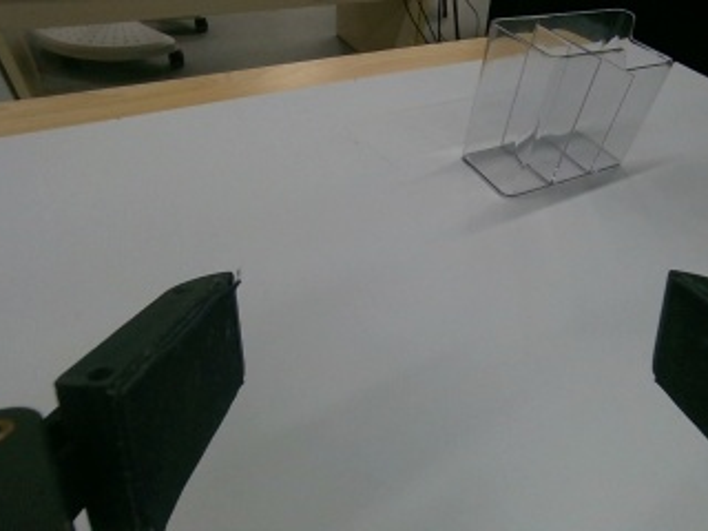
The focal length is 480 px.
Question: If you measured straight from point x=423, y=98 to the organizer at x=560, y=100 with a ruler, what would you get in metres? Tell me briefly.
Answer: Roughly 0.168 meters in a straight line.

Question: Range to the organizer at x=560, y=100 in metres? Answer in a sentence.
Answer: I'd say 0.283 meters.

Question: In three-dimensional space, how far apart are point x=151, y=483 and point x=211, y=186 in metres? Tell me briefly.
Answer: About 0.278 meters, straight-line.

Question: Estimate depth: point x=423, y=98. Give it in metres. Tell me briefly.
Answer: About 0.430 meters from the camera.

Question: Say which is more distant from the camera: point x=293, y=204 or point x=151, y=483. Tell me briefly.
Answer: Point x=293, y=204, I'd say.

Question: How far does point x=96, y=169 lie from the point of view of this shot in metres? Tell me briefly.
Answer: 0.332 meters or so.

